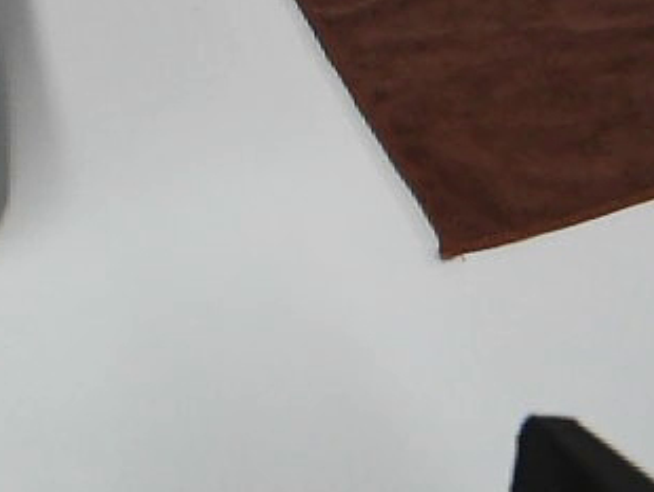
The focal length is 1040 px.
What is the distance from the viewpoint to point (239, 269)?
45.9 centimetres

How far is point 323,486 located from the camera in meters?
0.392

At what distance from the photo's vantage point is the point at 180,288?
0.454 metres

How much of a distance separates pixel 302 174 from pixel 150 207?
74 millimetres

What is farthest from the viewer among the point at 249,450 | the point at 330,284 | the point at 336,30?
the point at 336,30

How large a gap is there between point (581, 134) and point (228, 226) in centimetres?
17.1

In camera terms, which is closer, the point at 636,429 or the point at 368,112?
the point at 636,429

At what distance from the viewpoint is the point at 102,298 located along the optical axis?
17.80 inches

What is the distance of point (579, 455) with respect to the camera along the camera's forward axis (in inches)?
4.29

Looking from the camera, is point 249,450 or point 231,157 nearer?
point 249,450

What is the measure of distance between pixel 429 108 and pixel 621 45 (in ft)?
0.343

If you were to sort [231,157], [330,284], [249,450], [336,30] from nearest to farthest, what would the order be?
[249,450] → [330,284] → [231,157] → [336,30]

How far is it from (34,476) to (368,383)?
13.5 cm

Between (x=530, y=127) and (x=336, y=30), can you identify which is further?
(x=336, y=30)

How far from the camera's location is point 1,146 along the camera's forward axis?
1.610 feet

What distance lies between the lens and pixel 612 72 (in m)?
0.526

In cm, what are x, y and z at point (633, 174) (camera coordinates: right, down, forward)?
(13.7, -3.3, 48.3)

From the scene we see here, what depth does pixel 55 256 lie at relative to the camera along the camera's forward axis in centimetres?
46.7

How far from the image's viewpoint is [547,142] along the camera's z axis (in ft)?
1.635

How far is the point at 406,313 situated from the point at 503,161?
3.85 inches

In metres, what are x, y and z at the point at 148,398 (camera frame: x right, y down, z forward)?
(-0.072, 0.062, 0.419)

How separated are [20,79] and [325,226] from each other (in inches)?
7.75

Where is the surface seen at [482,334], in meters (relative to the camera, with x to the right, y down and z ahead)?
(0.063, 0.036, 0.433)
